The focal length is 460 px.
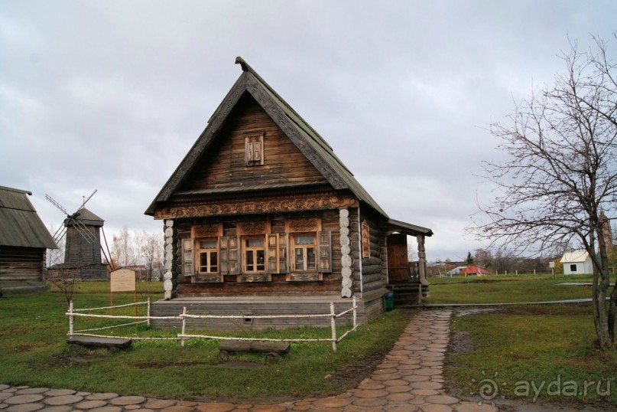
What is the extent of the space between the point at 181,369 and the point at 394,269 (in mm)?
14484

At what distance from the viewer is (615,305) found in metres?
8.08

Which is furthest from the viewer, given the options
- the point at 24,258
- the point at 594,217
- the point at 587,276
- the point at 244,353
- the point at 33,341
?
the point at 587,276

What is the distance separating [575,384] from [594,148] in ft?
12.8

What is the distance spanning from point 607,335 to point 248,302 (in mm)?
9197

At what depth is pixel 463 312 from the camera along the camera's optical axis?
16516mm

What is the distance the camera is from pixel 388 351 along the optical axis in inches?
392

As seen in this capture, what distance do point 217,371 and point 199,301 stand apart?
628cm

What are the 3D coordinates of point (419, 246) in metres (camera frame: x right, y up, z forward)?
(4.92, -1.81, 20.48)

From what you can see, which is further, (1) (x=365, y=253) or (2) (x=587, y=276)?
(2) (x=587, y=276)

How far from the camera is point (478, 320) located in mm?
13867

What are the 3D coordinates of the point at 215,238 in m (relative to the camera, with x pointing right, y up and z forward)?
(-3.03, -1.06, 15.12)

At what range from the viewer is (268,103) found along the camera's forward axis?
14.0 meters

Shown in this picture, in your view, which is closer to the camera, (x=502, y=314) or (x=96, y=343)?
(x=96, y=343)

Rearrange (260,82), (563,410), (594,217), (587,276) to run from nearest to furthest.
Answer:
(563,410) < (594,217) < (260,82) < (587,276)

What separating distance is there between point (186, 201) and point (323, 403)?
32.8ft

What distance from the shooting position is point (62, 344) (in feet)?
38.0

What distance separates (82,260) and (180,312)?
130 feet

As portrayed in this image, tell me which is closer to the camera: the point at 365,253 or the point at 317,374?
the point at 317,374

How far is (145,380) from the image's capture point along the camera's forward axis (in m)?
7.92

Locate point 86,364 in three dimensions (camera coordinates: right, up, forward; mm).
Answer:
(-4482, -3196, 9305)

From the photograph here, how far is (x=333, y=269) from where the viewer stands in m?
13.9

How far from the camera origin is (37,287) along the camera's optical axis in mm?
31109
